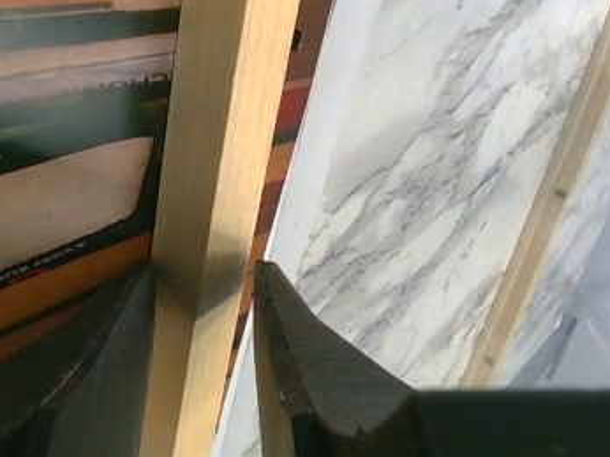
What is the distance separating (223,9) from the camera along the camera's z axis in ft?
0.383

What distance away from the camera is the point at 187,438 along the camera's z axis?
6.50 inches

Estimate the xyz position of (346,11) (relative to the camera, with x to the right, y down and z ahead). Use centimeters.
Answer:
(1.0, -5.2, 16.6)

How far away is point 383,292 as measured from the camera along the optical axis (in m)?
0.288

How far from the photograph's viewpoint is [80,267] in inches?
5.24

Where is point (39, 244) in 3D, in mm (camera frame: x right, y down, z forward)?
(-48, 3, 121)

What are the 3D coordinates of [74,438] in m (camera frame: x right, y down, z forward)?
(-0.026, 0.023, 0.076)

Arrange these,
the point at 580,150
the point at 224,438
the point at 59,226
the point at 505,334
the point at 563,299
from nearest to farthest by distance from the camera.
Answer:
the point at 59,226 → the point at 224,438 → the point at 580,150 → the point at 505,334 → the point at 563,299

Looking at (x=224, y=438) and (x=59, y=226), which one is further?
(x=224, y=438)

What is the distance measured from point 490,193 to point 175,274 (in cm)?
23.8

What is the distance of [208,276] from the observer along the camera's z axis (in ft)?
0.465

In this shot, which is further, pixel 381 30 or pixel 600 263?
pixel 600 263

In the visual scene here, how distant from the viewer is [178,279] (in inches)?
5.68

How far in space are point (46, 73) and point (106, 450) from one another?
58 mm

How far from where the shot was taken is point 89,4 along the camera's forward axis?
0.106 meters

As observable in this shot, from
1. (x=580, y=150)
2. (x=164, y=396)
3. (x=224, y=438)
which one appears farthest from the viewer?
(x=580, y=150)

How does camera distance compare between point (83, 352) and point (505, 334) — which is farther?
point (505, 334)

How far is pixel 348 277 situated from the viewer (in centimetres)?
25.1

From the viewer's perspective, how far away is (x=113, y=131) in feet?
0.403

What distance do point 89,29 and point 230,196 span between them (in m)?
0.043

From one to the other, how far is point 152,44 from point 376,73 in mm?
93

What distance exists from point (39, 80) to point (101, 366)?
0.047 meters
